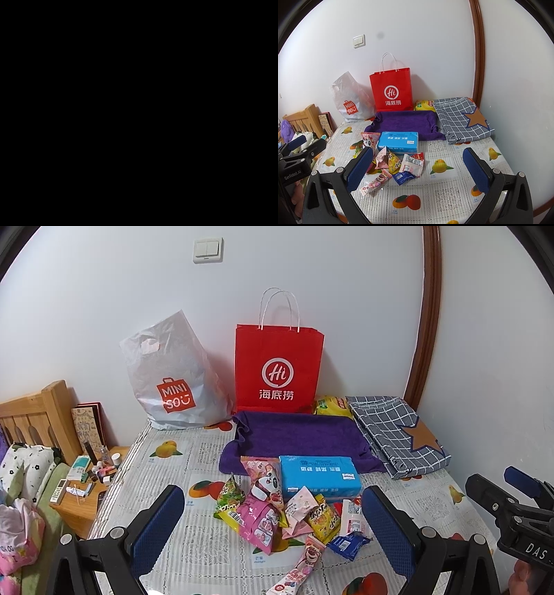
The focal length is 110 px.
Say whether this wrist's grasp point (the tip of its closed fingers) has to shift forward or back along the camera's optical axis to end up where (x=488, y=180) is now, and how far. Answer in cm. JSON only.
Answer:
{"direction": "back", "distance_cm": 7.4}

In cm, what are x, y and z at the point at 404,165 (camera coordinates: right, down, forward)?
(-4.6, 16.1, 32.3)

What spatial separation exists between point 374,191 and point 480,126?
0.538 m

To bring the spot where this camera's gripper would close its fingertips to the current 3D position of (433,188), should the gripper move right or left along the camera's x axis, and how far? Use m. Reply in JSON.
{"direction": "right", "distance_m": 0.047}

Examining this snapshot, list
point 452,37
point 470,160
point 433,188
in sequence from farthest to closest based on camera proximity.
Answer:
1. point 452,37
2. point 433,188
3. point 470,160

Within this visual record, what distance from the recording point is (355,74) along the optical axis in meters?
0.604

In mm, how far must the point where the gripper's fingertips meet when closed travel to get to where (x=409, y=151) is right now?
264

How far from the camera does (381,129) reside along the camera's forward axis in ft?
1.773

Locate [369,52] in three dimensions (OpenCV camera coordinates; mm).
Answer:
(-314, -422, 540)

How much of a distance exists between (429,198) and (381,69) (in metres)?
0.713

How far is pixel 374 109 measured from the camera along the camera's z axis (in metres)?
0.657

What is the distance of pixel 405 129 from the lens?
531mm

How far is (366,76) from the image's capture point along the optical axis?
0.624 meters

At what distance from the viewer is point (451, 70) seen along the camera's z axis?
2.089 feet

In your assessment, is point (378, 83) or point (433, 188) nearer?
point (433, 188)

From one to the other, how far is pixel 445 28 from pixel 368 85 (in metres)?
0.641

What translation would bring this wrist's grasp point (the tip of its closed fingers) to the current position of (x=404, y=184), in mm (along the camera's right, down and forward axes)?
(-45, 179, 157)

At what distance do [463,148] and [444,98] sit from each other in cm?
42.5

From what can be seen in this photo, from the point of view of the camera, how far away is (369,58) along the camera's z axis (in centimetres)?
56.1

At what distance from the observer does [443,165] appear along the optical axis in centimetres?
35.2

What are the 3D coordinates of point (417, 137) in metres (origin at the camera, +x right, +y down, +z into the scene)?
(-0.002, 0.080, 0.405)

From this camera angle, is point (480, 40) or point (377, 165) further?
point (480, 40)

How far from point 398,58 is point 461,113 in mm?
513

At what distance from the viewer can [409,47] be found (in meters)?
0.550

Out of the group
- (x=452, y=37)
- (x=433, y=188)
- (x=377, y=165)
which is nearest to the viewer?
(x=433, y=188)

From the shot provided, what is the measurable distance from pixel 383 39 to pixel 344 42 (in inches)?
12.01

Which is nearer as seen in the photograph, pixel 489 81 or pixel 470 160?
pixel 470 160
